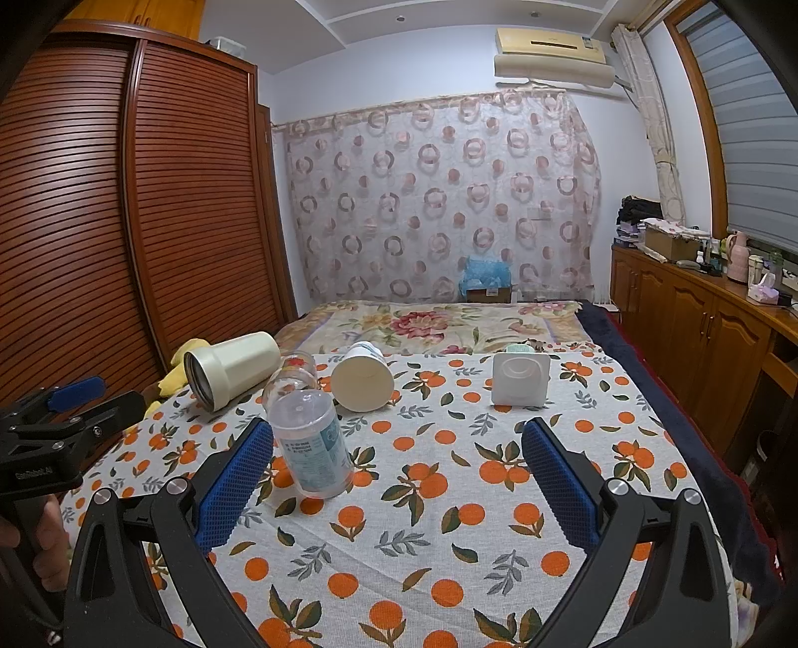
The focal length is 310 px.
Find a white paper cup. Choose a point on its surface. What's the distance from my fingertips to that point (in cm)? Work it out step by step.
Where the fingertips would meet: pixel (400, 421), depth ≈ 12.9 cm
White paper cup: pixel (361, 381), depth ≈ 33.6 cm
Forward = object depth - fingertip depth = 33.6 - 12.9 = 20.7 cm
Right of the fingertips ≈ -4.1 cm
Down from the fingertips ≈ 1.4 cm
Straight-line distance = √(forward² + right² + down²) = √(20.7² + (-4.1)² + 1.4²) = 21.1 cm
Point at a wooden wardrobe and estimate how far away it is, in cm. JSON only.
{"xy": [142, 235], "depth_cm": 67.1}
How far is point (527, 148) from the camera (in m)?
1.668
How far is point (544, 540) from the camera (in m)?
0.166
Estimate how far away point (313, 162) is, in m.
2.022
